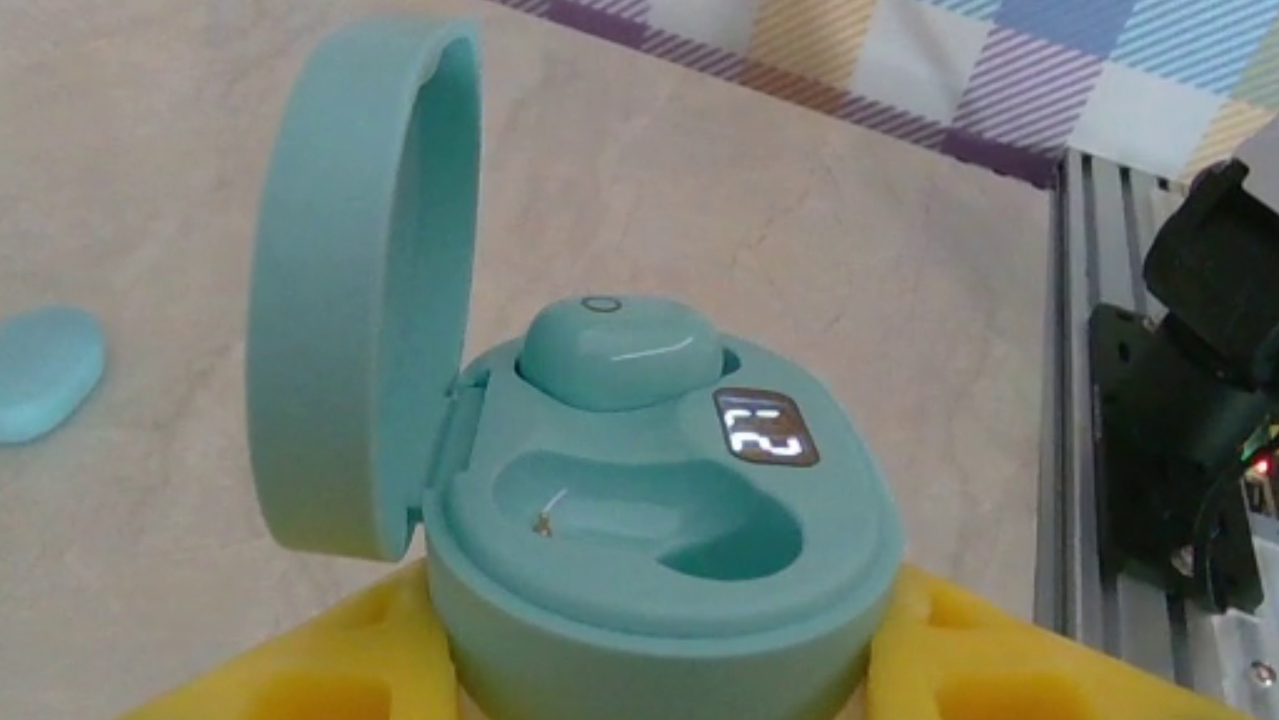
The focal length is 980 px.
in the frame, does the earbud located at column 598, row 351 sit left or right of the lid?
right
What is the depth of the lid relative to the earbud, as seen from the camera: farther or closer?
closer
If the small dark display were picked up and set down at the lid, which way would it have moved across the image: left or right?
left
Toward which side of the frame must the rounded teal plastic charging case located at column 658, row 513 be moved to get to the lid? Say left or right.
left
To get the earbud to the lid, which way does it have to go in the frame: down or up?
up
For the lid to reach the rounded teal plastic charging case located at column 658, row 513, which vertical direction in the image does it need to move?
down
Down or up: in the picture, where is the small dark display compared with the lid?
down
